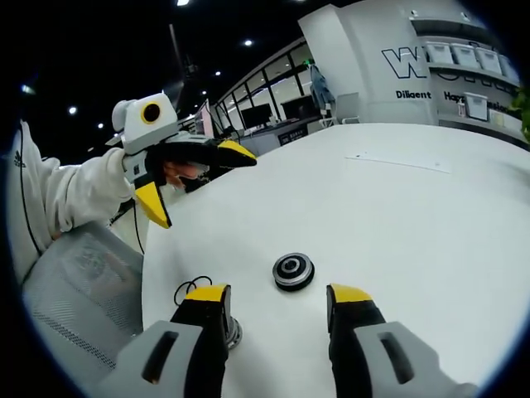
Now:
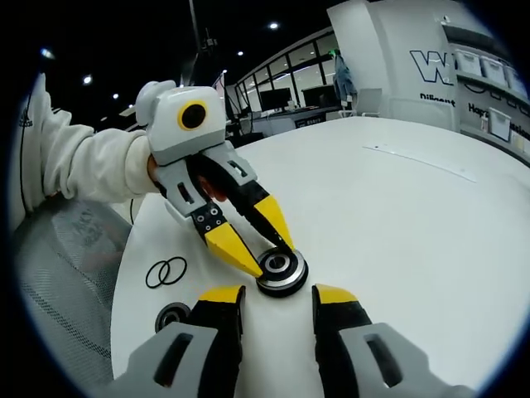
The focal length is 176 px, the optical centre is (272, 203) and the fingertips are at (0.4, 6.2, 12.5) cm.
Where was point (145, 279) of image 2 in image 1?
[173, 299]
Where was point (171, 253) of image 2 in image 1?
[194, 273]
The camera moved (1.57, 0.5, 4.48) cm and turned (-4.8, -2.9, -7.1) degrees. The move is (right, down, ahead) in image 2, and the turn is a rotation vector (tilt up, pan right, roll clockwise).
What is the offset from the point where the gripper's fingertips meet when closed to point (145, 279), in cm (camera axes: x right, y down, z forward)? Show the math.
Match in image 1: (173, 299)
Lens distortion: too large to triangulate
Depth ≈ 16.4 cm
Right of the camera ≈ -16.2 cm
Down from the camera ≈ 9.7 cm
Offset = (right, down, depth) − fingertips = (-16.2, 9.7, 16.4) − (0.4, 6.2, 12.5) = (-16.6, 3.5, 3.9) cm
If I closed now, would that point be between the fingertips? no
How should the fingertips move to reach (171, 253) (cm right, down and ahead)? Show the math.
Match in image 1: (194, 273)
Lens distortion: large, but it has little effect on this depth
Without the rotation = (194, 273) rotated by (4.8, 2.9, 7.1) degrees = (200, 246)
Disparity in x = 200 − 171 = 29 px
Pixels from centre = 200 − 272 = -72 px
Depth = (focal length × move right − pixels from centre × move ahead) / disparity = (176 × 1.57 − (-72) × 4.48) / 29 = (276.32 − (-322.56)) / 29 = 598.88 / 29 = 20.7 cm
Right of the camera ≈ -13.9 cm
Down from the camera ≈ 6.8 cm
Offset = (right, down, depth) − fingertips = (-13.9, 6.8, 20.7) − (0.4, 6.2, 12.5) = (-14.3, 0.6, 8.2) cm
If I closed now, would that point be between the fingertips? no
